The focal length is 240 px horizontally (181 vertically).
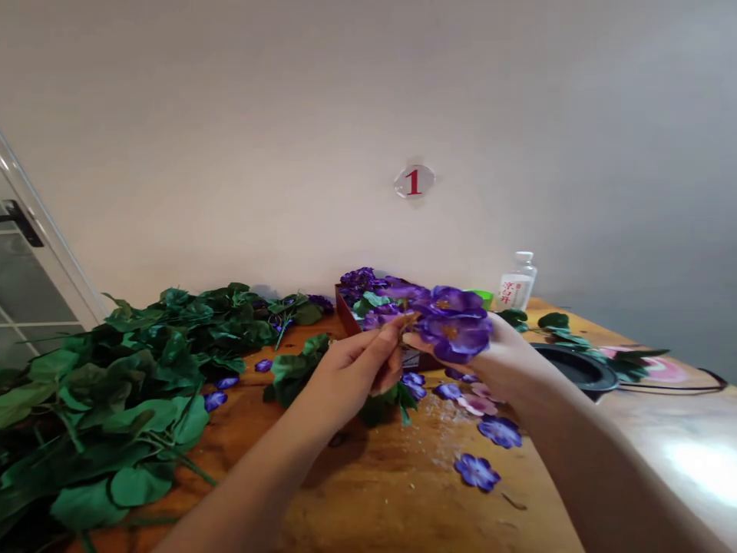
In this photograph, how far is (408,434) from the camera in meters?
0.339

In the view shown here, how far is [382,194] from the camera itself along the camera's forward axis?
64.6 cm

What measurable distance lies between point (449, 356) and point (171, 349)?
0.460 m

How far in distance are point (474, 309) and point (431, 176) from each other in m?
0.598

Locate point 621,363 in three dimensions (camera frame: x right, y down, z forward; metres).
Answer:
(0.454, 0.213, 0.535)

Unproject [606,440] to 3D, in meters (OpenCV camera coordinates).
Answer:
(0.143, 0.134, 0.177)

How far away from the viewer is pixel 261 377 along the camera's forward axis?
17.33 inches

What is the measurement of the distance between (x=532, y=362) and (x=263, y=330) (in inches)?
20.24

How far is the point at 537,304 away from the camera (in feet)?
2.599

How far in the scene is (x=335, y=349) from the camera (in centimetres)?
19.5

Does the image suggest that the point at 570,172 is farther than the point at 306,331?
Yes

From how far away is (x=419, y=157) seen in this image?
620mm

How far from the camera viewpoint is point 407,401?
302mm

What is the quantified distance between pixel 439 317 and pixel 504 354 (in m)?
0.057

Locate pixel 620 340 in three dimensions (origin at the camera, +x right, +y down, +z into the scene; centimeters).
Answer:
(54.0, 18.7, 64.0)

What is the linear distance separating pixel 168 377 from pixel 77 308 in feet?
2.583

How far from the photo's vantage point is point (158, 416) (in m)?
0.266

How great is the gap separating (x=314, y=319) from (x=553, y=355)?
1.547 feet

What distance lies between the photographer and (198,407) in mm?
330
